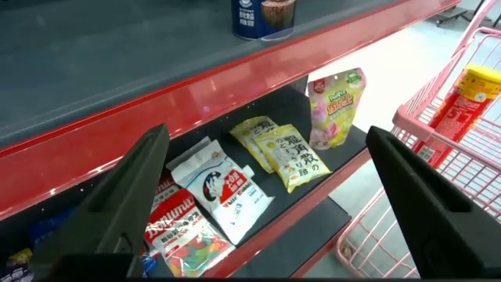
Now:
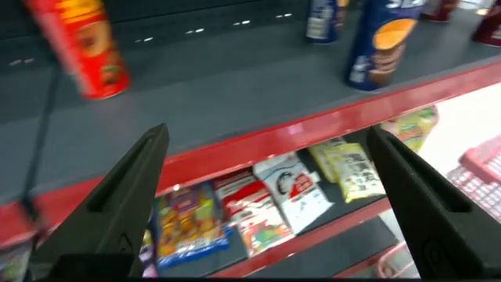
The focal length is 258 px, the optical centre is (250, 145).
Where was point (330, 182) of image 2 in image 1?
[268, 172]
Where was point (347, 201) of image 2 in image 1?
[289, 191]
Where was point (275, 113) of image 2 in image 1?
[124, 85]
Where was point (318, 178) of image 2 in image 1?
[251, 173]
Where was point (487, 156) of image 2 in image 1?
[417, 110]
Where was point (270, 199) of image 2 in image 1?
[197, 210]
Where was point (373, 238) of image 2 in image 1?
[328, 220]
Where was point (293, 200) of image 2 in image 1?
[225, 204]
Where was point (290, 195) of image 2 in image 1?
[222, 199]
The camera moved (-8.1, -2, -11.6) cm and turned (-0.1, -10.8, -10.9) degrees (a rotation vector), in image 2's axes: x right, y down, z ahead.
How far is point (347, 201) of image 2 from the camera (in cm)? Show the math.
In image 1: (289, 191)
Lens distortion: small
Corrected for the turn = (289, 191) rotated by (0.1, 10.8, 10.9) degrees = (330, 204)
Shift in x = 330 - 347 = -17 px
Pixels from centre = 330 - 250 = 80 px
Depth = (focal length * move right - pixels from centre * move ahead) / shift = (258 * (-8.1) - 80 * (-11.6)) / (-17) = (-2089.8 - (-928)) / (-17) = -1161.8 / (-17) = 68.3 cm
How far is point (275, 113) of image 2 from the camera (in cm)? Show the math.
In image 1: (124, 85)
Lens distortion: small
Corrected for the turn = (124, 85) rotated by (0.1, 10.8, 10.9) degrees = (192, 72)
Shift in x = 192 - 275 = -83 px
Pixels from centre = 192 - 250 = -58 px
Depth = (focal length * move right - pixels from centre * move ahead) / shift = (258 * (-8.1) - (-58) * (-11.6)) / (-83) = (-2089.8 - 672.8) / (-83) = -2762.6 / (-83) = 33.3 cm
